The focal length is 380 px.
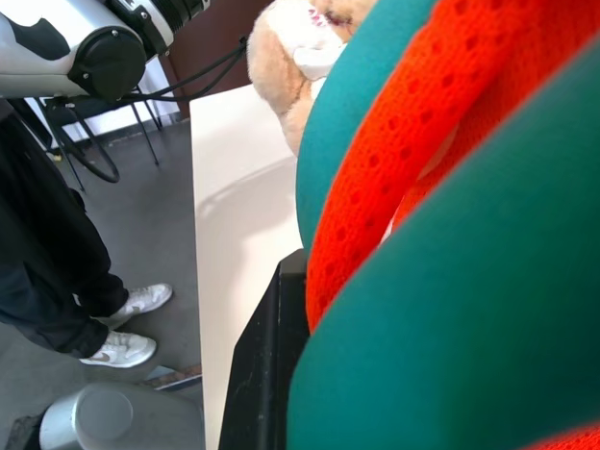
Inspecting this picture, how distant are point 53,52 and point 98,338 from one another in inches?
35.73

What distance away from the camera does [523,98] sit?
0.058 meters

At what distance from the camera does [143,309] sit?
1131 mm

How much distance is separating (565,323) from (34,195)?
0.986 m

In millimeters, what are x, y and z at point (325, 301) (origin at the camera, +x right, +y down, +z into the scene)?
(4, 13, 63)

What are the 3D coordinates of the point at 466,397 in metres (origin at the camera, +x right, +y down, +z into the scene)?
(0.021, 0.022, 0.048)

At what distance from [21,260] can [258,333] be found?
88.8cm

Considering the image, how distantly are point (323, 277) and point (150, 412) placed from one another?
416mm

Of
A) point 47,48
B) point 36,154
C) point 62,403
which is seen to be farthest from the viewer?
point 36,154

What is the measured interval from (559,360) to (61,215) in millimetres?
1005

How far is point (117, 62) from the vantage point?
0.275m

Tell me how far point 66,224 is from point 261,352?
3.207 feet

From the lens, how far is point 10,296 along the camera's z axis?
30.09 inches

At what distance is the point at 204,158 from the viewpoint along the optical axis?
0.493 meters

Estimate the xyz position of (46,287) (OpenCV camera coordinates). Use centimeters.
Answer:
(-55.4, 13.6, 81.4)

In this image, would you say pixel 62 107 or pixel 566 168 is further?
pixel 62 107

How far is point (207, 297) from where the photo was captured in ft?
1.071

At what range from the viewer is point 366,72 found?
63 millimetres

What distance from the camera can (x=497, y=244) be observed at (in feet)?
0.147

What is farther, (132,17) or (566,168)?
(132,17)

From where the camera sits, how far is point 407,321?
4.9 centimetres

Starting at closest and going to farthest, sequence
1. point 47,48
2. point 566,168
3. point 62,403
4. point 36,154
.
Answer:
point 566,168
point 47,48
point 62,403
point 36,154

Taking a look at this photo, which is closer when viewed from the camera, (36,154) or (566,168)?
(566,168)
